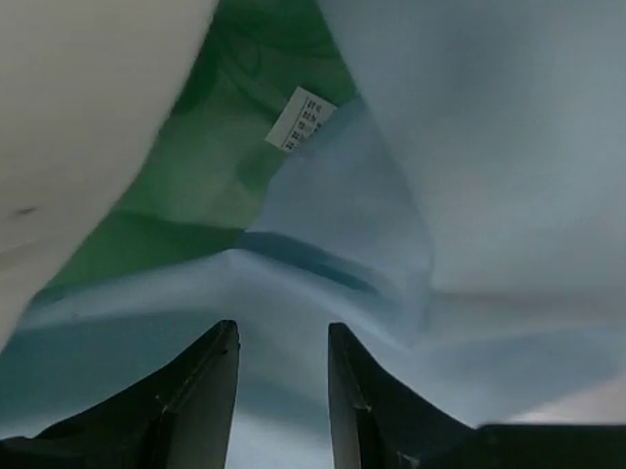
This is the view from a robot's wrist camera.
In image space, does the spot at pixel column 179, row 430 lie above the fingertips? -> no
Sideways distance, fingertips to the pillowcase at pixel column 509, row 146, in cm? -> right: 8.2 cm
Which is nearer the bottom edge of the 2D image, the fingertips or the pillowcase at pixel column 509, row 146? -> the fingertips
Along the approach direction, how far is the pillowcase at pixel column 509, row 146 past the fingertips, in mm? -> 80 mm
